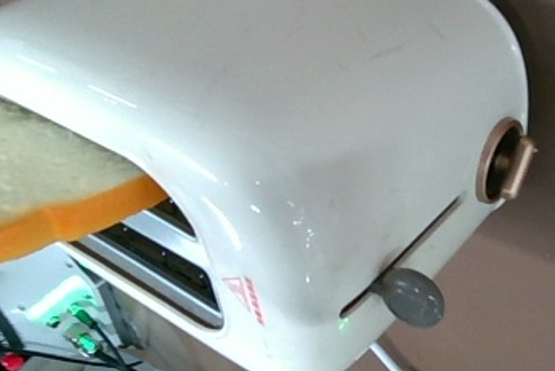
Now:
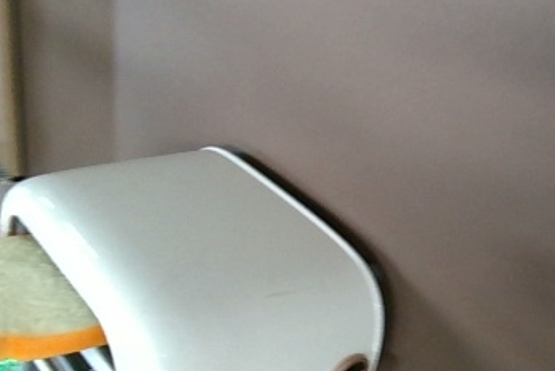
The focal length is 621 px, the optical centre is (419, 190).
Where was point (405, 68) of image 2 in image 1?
out of view
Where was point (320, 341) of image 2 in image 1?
[461, 107]
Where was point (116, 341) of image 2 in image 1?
[177, 185]
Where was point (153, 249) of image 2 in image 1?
[175, 49]
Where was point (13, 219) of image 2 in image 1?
out of view
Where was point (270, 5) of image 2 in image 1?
out of view
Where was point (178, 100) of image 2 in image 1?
out of view
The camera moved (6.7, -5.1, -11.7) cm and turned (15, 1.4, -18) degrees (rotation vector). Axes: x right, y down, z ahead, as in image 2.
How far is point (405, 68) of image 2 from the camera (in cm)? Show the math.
In image 1: out of view, so can't triangulate
Depth ≈ 37.1 cm
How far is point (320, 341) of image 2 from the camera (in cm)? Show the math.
In image 1: (461, 107)
Lens distortion: small
Without the rotation = (461, 107) rotated by (-15, -1.4, 18) degrees = (444, 283)
Disparity in x = 444 - 320 = 124 px
Pixels from centre = 444 - 419 = 25 px
Depth = (focal length * move right - pixels from centre * move ahead) / disparity = (621 * 6.7 - 25 * (-11.7)) / 124 = (4160.7 - (-292.5)) / 124 = 4453.2 / 124 = 35.9 cm
